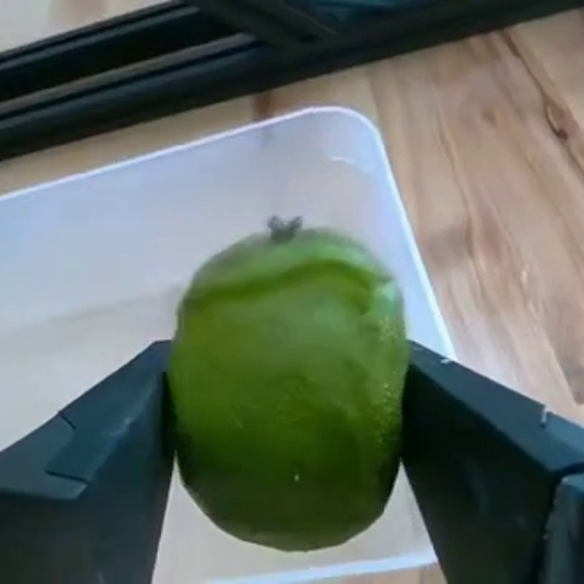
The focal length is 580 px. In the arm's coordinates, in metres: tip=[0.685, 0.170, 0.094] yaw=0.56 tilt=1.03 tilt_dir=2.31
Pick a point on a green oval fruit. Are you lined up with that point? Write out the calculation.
Green oval fruit: pixel (289, 342)
Spot straight below the gripper: (294, 363)
Gap right in the image ≈ 0.004 m
Gap up in the image ≈ -0.008 m (as if seen from straight overhead; perspective puts the point's pixel above the landing spot)
Image right, in the arm's axes = (cos(yaw), sin(yaw)) = (cos(0.56), sin(0.56)) = (0.847, 0.531)
Image up, in the arm's axes = (-sin(yaw), cos(yaw)) = (-0.531, 0.847)
Move = gap right × image right + gap up × image up = 0.004 × (0.847, 0.531) + (-0.008) × (-0.531, 0.847) = (0.008, -0.005) m
New position = tip + move = (0.685, 0.170) + (0.008, -0.005) = (0.693, 0.165) m
Length of the move = √(0.008² + (-0.005)²) = 0.009 m
Lined up (within 0.02 m)? 0.009 < 0.02, so yes
